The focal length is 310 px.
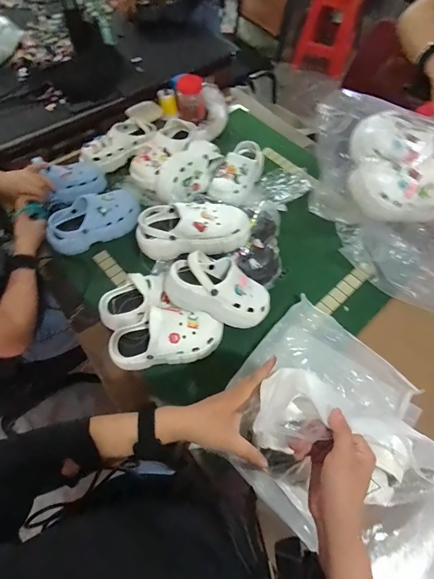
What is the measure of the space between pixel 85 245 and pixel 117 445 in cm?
59.5

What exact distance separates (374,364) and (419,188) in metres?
0.371

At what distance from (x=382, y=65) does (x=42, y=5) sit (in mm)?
1400

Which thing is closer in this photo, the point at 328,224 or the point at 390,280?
the point at 390,280

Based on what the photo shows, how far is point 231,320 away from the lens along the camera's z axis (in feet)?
2.244

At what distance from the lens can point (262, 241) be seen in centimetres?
77.7

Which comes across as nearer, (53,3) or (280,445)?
(280,445)

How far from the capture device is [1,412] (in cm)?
91.4

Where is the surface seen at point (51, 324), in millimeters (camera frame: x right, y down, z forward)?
(-455, 95, 860)

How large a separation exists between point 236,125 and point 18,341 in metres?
0.954

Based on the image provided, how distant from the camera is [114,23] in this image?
1.145 metres

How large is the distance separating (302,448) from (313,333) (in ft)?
1.309

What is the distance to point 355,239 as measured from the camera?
82.8cm

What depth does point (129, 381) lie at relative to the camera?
0.717 m

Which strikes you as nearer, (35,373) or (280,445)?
(280,445)

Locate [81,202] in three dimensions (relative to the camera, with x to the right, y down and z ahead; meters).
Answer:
(-0.357, -0.228, 0.824)

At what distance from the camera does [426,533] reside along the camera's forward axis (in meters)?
0.529

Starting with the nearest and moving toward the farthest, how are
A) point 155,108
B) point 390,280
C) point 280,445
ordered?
point 280,445 < point 390,280 < point 155,108

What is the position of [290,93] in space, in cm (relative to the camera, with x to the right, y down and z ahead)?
(47.0, -125.3, 201.0)

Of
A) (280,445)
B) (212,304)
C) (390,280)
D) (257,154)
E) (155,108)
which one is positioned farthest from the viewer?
(155,108)

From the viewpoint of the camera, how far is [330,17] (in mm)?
1993

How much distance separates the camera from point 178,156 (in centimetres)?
88.0

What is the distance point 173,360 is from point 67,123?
2.705 feet
